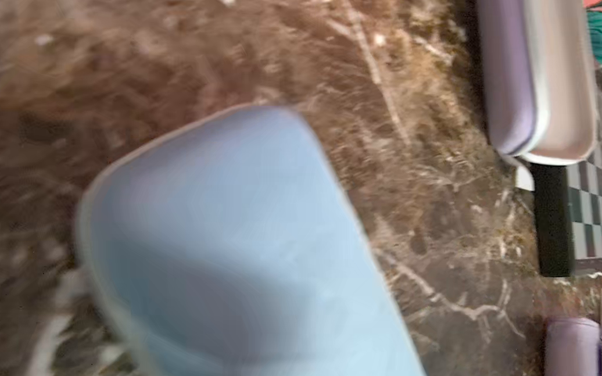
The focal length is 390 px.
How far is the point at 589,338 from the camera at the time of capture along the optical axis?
0.975 ft

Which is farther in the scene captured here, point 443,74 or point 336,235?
point 443,74

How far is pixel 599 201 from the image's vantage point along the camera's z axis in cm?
39.5

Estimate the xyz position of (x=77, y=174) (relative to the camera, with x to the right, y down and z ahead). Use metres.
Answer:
(-0.068, -0.003, 0.136)

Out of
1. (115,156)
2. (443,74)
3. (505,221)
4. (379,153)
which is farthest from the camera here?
(505,221)

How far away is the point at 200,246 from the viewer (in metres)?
0.110

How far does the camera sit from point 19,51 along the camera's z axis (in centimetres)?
13.4

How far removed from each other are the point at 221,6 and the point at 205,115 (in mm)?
47

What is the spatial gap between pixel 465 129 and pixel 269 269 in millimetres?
230

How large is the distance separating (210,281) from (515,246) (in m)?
0.294

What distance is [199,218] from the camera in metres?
0.113

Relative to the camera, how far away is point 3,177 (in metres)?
0.125

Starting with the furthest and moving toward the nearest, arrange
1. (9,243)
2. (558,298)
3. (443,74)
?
(558,298), (443,74), (9,243)

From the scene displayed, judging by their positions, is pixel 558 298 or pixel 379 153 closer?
pixel 379 153

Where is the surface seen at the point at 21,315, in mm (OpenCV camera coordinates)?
(-77, 34, 121)

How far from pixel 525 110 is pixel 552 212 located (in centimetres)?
13.3

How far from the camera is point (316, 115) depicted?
0.657 ft

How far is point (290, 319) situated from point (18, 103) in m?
0.099

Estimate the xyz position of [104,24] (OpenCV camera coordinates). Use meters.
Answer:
(-0.064, -0.051, 0.150)

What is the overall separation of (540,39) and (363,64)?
5.01 inches

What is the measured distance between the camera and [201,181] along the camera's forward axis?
11.8 centimetres

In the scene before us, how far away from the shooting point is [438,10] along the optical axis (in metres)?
0.291

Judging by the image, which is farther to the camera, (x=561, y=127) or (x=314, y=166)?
(x=561, y=127)
